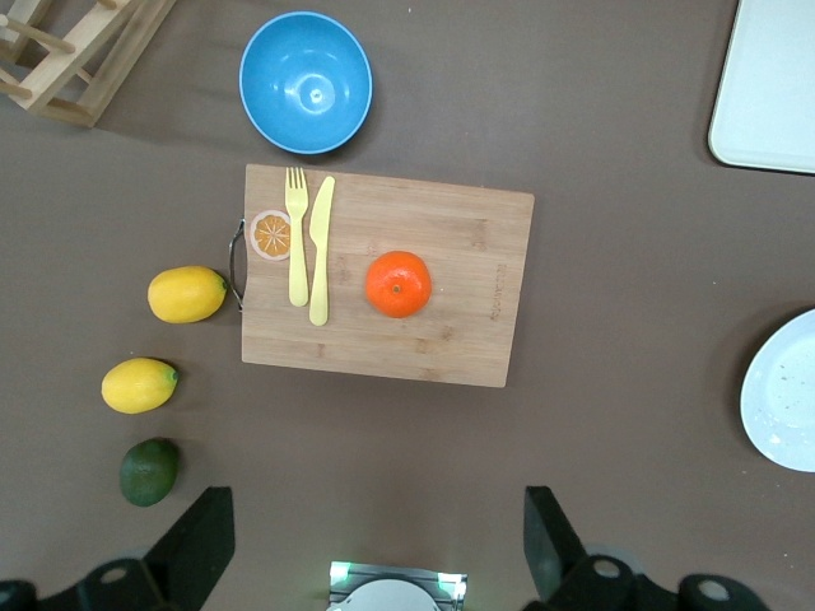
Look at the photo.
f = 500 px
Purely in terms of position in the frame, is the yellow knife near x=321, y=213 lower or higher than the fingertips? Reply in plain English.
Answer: The yellow knife near x=321, y=213 is higher in the frame.
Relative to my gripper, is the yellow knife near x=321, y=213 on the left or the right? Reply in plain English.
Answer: To reach the yellow knife near x=321, y=213, the hand has to go left.
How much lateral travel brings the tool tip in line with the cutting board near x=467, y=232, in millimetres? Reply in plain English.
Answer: Laterally, the cutting board near x=467, y=232 lies away from the gripper tips by 75 mm right.
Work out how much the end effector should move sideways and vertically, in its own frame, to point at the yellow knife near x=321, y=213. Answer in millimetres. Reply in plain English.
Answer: The sideways and vertical offset from the gripper's axis to the yellow knife near x=321, y=213 is 94 mm left and 139 mm up.
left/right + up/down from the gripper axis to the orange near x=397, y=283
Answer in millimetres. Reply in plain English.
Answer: To line the gripper up with the orange near x=397, y=283 in its own frame, it should move 5 mm left and 60 mm up.
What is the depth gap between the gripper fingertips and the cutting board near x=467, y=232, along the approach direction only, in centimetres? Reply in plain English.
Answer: The axial distance from the jaws to the cutting board near x=467, y=232 is 42.2 cm.
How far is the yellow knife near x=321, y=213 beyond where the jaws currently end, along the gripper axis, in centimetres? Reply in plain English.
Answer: For the fingertips to be even with the yellow knife near x=321, y=213, the arm must advance 41.5 cm.
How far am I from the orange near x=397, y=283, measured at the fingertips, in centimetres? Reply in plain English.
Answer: From the end effector fingertips to the orange near x=397, y=283 it is 37.7 cm.
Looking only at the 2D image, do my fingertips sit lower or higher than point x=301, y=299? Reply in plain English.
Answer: The fingertips are lower in the 2D image.
